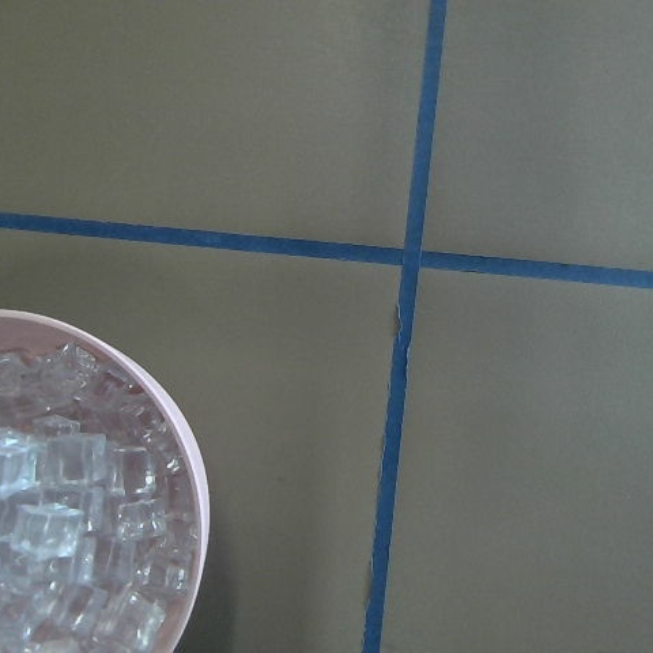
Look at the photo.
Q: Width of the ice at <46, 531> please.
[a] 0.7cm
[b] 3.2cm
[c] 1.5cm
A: [b]
